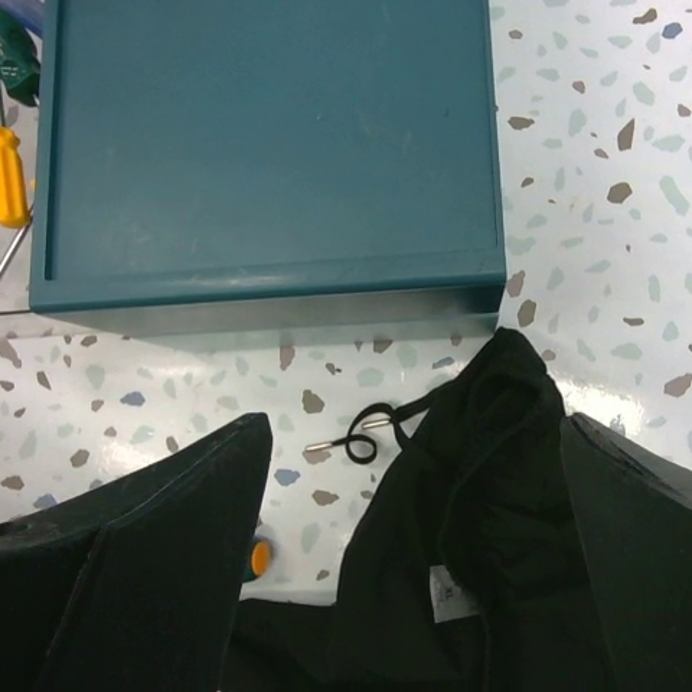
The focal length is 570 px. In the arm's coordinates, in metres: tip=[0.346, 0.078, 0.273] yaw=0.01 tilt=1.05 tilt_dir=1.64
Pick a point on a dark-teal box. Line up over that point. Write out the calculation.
Dark-teal box: at (257, 162)
Going straight down, the gripper lands at: (451, 442)
Offset right in the picture: about -0.086 m
Offset up in the picture: about 0.131 m
Picture right, in the arm's axes = (cos(yaw), sin(yaw)) = (cos(0.01), sin(0.01)) = (1.000, 0.010)
Picture up, in the arm's axes = (-sin(yaw), cos(yaw)) = (-0.010, 1.000)
Move = offset right * picture right + offset up * picture up = -0.086 * (1.000, 0.010) + 0.131 * (-0.010, 1.000) = (-0.087, 0.130) m
Target = tip + move = (0.346, 0.078) + (-0.087, 0.130) = (0.259, 0.208) m
Length of the move = sqrt((-0.087)^2 + 0.130^2) = 0.156 m
Lined up to begin with (within 0.02 m)? 0.156 >= 0.02, so no
